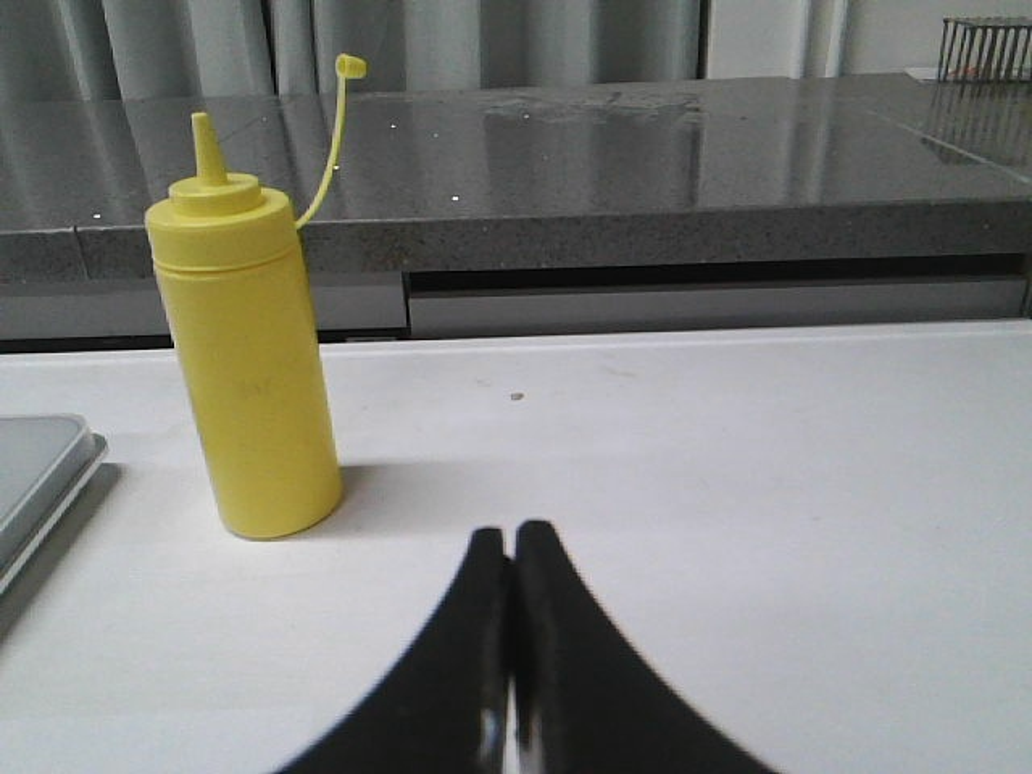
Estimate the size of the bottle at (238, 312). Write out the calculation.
Physical span ≈ 20.1 cm
Endpoints: (201, 114), (280, 535)
Apparent span = √((280 - 201)² + (535 - 114)²) = 428 px
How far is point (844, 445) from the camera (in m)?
0.459
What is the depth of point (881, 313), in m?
0.600
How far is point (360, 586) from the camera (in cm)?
37.0
